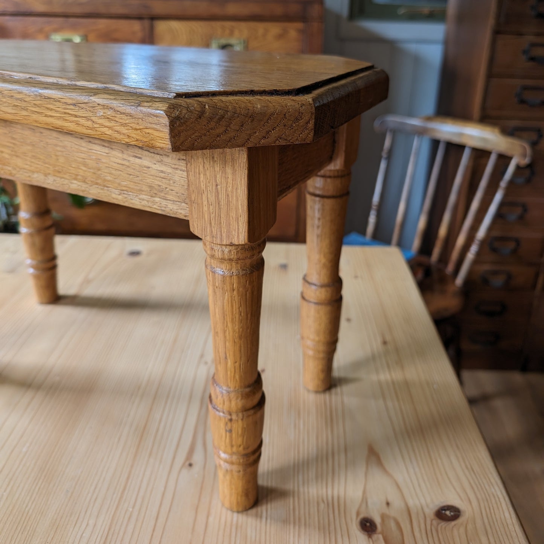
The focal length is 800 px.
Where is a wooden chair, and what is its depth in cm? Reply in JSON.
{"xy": [435, 265], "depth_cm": 175.3}
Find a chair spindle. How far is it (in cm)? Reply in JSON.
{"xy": [485, 224], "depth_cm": 166.5}
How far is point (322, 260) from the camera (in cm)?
114.5
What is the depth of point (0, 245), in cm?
159.1
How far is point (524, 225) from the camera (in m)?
1.810
